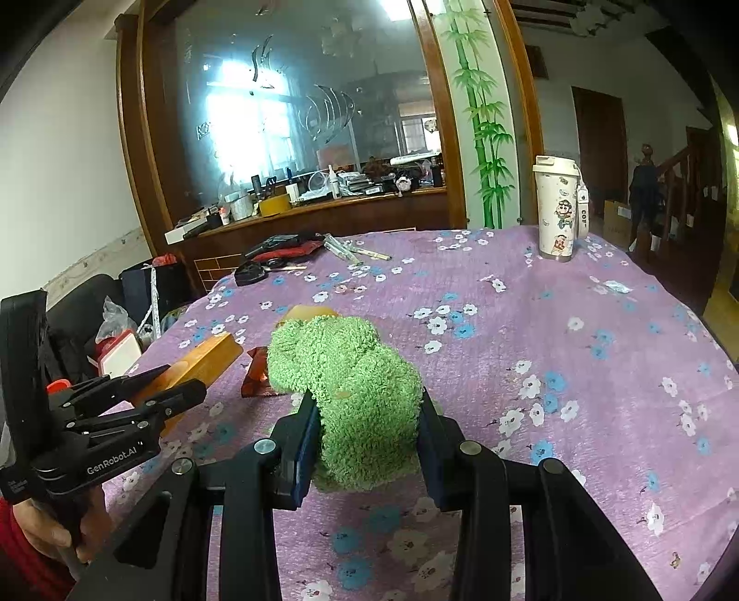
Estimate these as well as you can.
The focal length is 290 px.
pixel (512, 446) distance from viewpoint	174 mm.
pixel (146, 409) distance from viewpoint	126 mm.
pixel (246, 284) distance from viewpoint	554 mm.
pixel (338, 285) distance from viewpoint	457 mm.
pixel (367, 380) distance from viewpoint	102 mm.
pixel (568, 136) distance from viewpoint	2523 mm.
